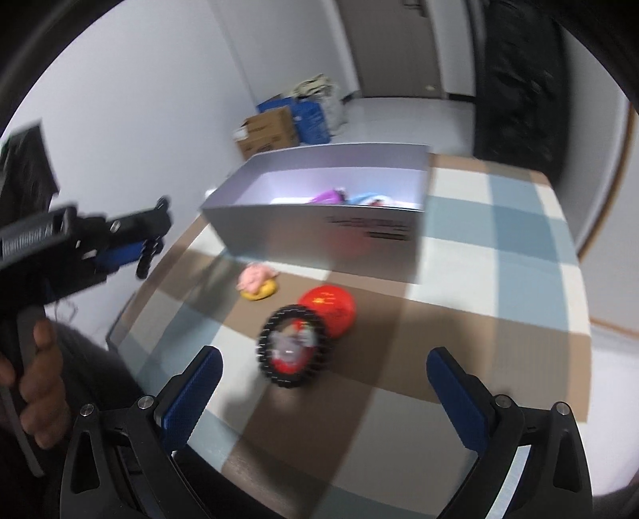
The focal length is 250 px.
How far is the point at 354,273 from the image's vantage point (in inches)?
7.13

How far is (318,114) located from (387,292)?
4.481ft

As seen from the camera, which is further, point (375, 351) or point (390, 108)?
point (390, 108)

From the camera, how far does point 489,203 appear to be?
19.3 centimetres

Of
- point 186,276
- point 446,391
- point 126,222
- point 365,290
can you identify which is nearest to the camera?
point 446,391

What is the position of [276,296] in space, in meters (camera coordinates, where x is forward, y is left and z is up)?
(0.188, 0.039, -0.015)

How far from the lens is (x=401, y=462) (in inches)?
3.82

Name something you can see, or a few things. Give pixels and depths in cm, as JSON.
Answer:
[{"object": "red disc", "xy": [331, 309], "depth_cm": 16.0}, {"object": "grey box", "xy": [319, 236], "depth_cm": 16.2}, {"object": "pink figurine", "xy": [255, 279], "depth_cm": 17.9}]

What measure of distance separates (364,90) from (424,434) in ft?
8.790

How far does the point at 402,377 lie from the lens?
0.417 feet

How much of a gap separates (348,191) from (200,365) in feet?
0.671

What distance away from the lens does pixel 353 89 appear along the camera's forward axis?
6.363 ft

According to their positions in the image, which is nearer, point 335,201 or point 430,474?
point 430,474

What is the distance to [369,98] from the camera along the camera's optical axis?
6.363 ft

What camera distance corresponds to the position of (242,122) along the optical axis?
105.6cm

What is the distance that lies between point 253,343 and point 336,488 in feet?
0.367

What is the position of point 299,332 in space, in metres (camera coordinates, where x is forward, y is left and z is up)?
(0.158, 0.018, -0.036)

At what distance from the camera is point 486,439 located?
0.162ft
